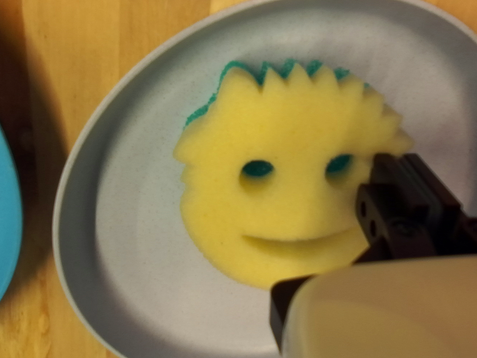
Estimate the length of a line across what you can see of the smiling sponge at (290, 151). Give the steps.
Real size ≈ 9.8 cm
Endpoints: (234, 279), (328, 67)
Size in pixels = √((328 − 234)² + (279 − 67)²) = 232 px
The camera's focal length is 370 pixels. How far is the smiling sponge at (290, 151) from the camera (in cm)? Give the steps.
Distance from the camera = focal length × real size ÷ size in pixels = 370 × 9.8 ÷ 232 = 15.6 cm
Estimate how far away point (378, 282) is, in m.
0.074
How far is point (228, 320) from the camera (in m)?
0.251
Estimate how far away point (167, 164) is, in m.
0.183
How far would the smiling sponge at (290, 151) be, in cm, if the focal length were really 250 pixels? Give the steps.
Distance from the camera = focal length × real size ÷ size in pixels = 250 × 9.8 ÷ 232 = 10.6 cm
